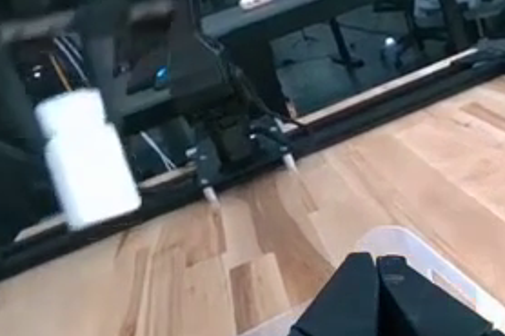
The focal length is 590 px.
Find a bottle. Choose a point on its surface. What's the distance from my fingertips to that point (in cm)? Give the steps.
Where the fingertips would meet: at (381, 276), depth ≈ 10.9 cm
Bottle: at (95, 189), depth ≈ 31.5 cm
Forward = object depth - fingertip depth = 31.5 - 10.9 = 20.6 cm
Right of the fingertips ≈ -13.4 cm
Down from the fingertips ≈ -1.1 cm
Total distance = √(forward² + right² + down²) = √(20.6² + (-13.4)² + (-1.1)²) = 24.6 cm
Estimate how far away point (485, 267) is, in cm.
40.6
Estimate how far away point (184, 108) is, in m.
0.70
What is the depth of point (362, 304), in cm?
8.3
